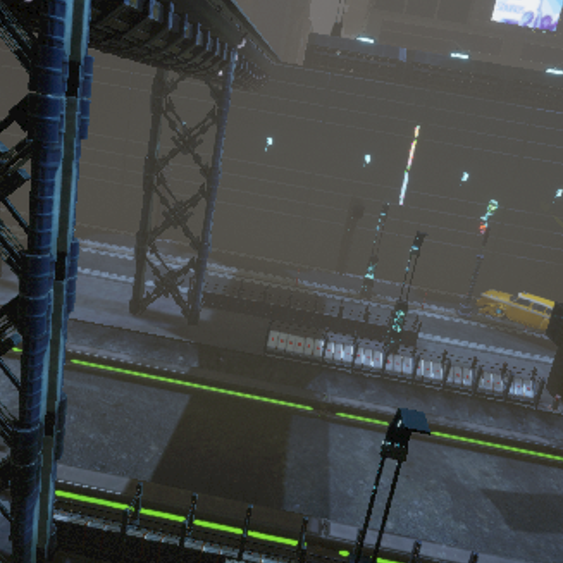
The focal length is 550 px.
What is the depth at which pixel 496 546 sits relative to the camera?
15638 mm

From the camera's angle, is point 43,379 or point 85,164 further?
point 85,164

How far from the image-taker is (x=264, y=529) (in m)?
13.8

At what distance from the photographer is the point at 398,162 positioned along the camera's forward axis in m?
33.7

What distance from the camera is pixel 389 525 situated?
51.3 feet

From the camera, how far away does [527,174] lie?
109 feet

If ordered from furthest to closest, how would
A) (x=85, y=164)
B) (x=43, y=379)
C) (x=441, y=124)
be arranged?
(x=85, y=164)
(x=441, y=124)
(x=43, y=379)

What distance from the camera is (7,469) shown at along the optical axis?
9.41m

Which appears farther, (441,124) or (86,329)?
(441,124)

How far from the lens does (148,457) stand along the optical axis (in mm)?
16581

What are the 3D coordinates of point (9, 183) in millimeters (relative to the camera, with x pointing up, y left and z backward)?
(1644, 4514, -9004)

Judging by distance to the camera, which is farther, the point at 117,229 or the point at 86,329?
the point at 117,229

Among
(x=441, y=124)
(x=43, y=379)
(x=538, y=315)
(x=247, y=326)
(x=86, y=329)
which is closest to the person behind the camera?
(x=43, y=379)

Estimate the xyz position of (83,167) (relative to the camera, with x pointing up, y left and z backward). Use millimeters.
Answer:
(7403, 12797, -35085)

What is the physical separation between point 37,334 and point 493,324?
27.2 meters

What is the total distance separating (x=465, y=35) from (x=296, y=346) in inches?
1391

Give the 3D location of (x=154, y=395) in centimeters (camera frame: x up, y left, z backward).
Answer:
(-402, 457, -1985)

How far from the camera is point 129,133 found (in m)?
34.4

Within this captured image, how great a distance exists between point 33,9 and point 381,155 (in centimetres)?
2709

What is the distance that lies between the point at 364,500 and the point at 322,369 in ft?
20.4

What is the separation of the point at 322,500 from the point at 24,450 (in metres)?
9.51

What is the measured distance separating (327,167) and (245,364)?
16.6m

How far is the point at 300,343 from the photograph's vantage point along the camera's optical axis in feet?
73.3
